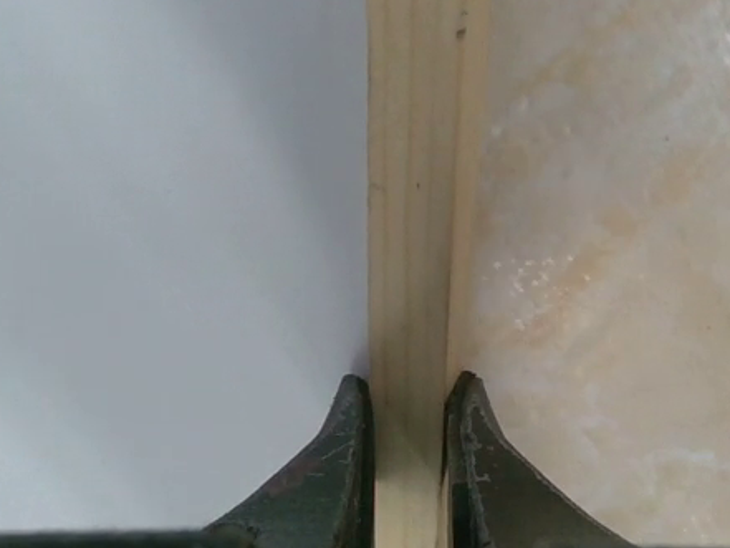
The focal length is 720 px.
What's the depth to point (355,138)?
7.3 in
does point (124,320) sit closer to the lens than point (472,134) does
no
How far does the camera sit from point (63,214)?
8.4 in
